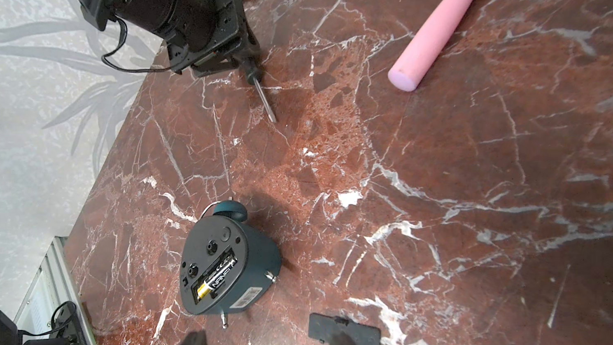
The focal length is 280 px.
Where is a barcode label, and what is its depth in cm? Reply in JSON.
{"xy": [254, 290], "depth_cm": 25.3}
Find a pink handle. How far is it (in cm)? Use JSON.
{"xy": [416, 60], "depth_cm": 22.3}
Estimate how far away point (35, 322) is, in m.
0.57
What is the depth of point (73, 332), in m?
0.45
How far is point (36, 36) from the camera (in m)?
0.53
